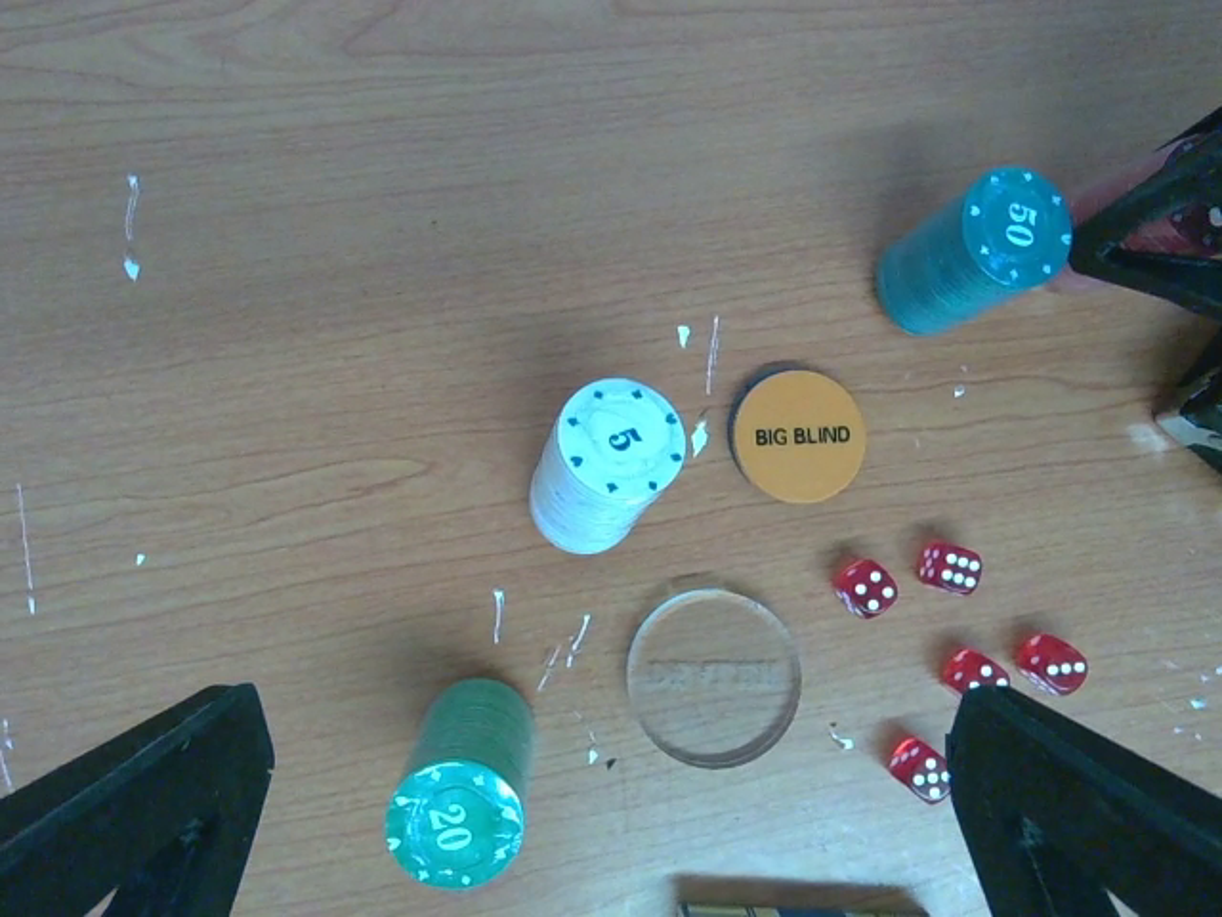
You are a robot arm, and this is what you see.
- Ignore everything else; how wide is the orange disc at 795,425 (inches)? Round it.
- 2 inches
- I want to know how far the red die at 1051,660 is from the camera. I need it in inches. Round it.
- It's 10 inches away.
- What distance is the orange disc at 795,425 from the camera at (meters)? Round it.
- The camera is 0.27 meters from the orange disc at 795,425.
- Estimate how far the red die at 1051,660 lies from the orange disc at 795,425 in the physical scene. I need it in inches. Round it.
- Approximately 5 inches.
